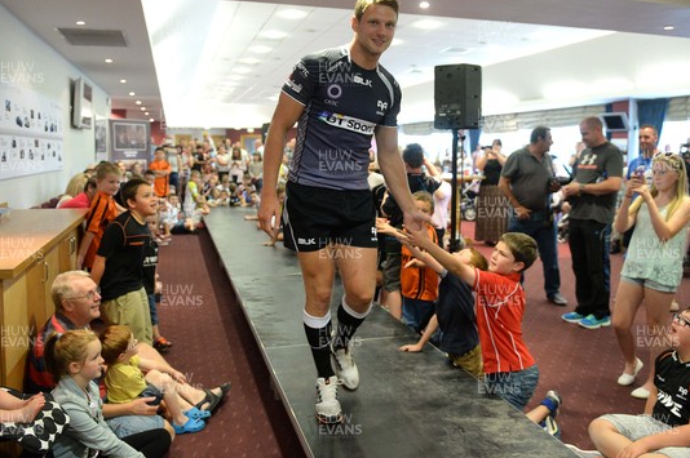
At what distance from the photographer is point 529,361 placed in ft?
9.66

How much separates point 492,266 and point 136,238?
2.15 meters

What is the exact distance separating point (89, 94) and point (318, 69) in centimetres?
1012

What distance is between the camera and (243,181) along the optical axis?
44.7ft

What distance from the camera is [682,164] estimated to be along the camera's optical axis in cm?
357

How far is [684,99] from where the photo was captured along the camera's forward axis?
41.3ft

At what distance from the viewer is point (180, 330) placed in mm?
5176

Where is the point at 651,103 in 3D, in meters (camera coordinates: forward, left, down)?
(13.26, -6.75, -2.76)

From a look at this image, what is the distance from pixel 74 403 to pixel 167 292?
166 inches

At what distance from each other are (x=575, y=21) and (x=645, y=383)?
4.28 m

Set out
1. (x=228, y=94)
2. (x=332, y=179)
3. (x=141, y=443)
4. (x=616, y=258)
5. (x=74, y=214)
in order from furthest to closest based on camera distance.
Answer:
1. (x=228, y=94)
2. (x=616, y=258)
3. (x=74, y=214)
4. (x=141, y=443)
5. (x=332, y=179)

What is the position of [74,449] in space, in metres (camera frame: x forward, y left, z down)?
(2.38, 1.05, 0.86)

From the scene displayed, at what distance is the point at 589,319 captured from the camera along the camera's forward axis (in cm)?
518

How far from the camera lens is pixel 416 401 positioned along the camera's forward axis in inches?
108

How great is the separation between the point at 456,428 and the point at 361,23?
1.65 m

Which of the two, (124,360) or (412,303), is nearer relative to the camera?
(124,360)

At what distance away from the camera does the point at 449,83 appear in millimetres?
4697

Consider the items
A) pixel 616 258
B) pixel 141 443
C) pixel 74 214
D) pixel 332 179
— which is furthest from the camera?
pixel 616 258

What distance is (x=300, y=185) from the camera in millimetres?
2386

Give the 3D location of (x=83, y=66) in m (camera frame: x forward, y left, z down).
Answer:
(10.06, 4.34, -2.70)

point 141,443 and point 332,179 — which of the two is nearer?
point 332,179

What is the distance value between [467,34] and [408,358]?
899cm
